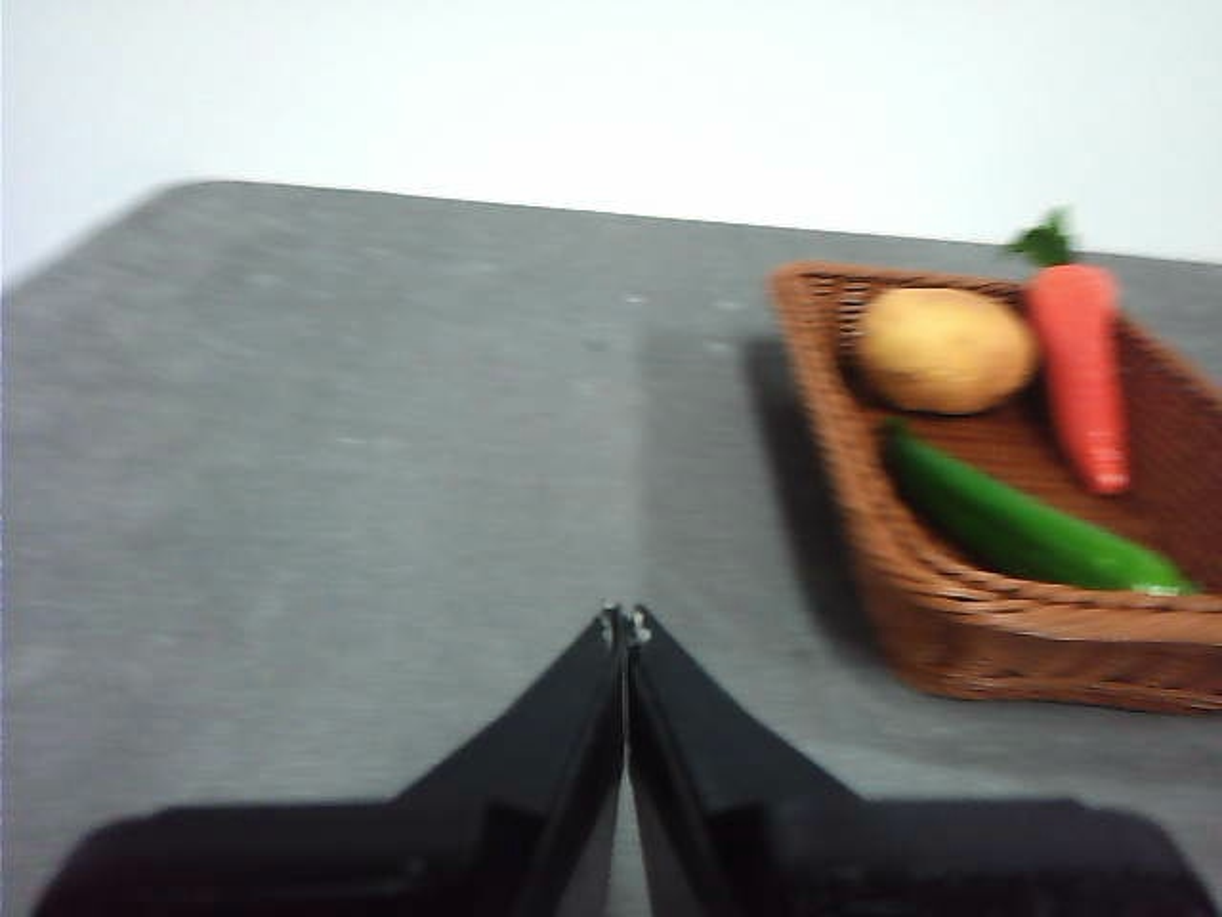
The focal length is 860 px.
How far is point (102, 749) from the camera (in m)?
0.236
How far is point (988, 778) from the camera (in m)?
0.263
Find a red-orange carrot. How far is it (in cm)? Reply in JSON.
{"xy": [1083, 373], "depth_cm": 41.5}
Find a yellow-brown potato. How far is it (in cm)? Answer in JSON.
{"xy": [946, 348], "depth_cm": 40.8}
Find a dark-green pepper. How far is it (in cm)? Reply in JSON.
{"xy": [1022, 522], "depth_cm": 32.0}
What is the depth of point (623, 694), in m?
0.115
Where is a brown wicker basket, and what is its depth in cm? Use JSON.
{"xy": [993, 633], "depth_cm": 23.7}
